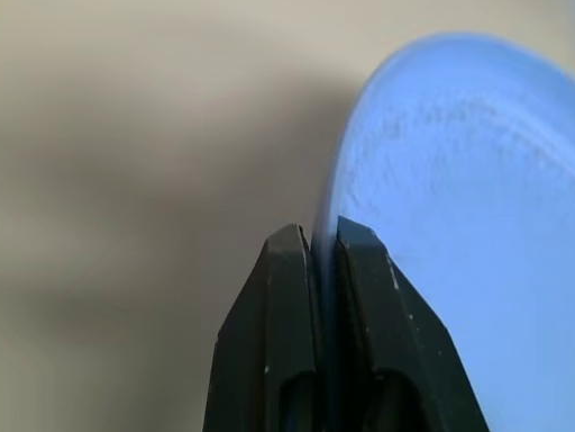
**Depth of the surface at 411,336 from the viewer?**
2.6 inches.

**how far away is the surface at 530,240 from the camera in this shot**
6.4 inches.

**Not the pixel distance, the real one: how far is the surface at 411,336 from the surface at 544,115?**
5.9 inches.

